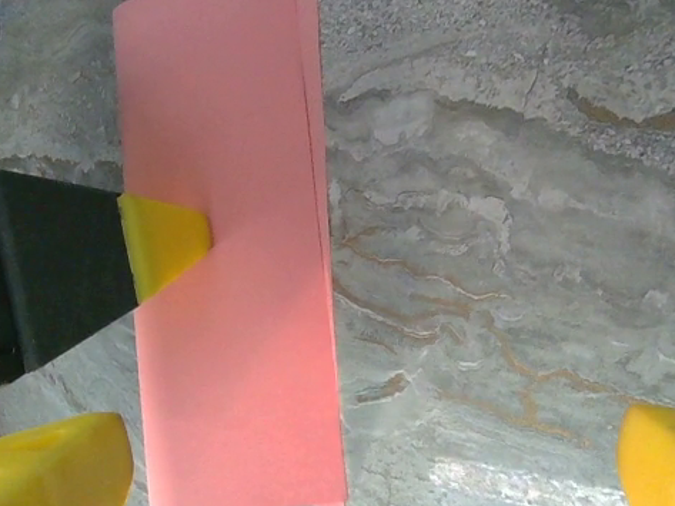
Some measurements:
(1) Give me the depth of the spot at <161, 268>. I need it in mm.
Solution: 184 mm
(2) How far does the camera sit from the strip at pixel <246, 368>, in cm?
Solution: 21.3 cm
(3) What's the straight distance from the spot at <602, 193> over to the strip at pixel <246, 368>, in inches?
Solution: 5.5 in
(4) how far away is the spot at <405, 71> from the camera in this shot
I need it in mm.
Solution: 178 mm
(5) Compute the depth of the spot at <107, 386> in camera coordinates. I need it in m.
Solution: 0.319 m
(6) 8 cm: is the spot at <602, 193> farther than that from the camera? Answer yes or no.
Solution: yes
